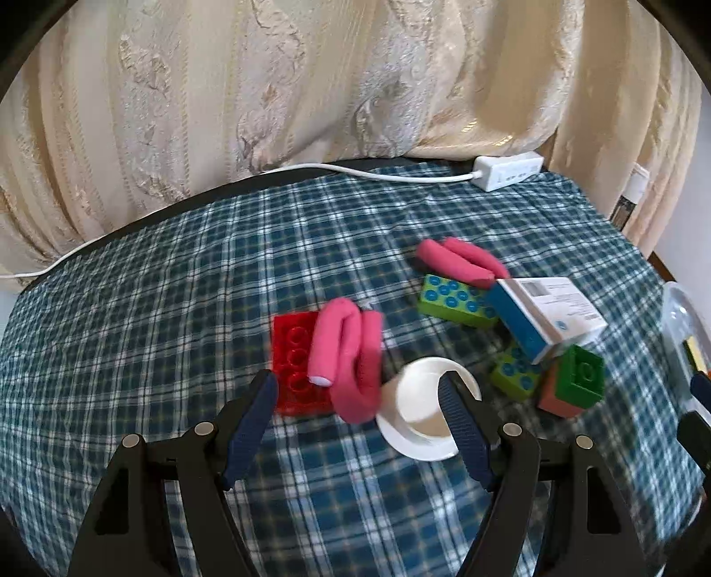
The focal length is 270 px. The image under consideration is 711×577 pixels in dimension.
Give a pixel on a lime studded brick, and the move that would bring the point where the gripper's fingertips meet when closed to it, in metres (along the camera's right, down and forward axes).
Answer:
(453,302), offset (0.071, -0.034, 0.060)

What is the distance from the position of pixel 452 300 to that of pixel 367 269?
3.06 inches

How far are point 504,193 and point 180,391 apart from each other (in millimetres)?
435

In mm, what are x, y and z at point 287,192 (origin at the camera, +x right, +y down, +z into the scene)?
(-88, -138, 321)

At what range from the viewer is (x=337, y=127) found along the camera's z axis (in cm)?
30.4

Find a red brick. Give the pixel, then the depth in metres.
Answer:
(296, 360), 0.160 metres

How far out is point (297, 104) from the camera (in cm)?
27.1

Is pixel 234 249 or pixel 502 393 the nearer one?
pixel 502 393

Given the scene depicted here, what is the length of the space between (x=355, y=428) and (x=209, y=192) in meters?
0.365

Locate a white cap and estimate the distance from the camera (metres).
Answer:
(420,409), 0.138 metres

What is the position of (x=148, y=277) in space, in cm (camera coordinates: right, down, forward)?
(-22.5, -2.5, 23.3)

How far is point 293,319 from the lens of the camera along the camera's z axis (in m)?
0.174

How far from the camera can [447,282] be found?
0.202 metres

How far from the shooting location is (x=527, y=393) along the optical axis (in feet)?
0.467

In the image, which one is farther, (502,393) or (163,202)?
(163,202)

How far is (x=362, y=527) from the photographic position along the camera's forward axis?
11.1 centimetres

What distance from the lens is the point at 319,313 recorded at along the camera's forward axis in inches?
6.47

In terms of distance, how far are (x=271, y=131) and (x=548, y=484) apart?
0.454 m

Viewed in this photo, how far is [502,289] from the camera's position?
6.73 inches

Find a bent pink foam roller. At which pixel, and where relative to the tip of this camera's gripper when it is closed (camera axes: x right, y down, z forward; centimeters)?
(347, 355), offset (-0.5, -0.3, 2.6)
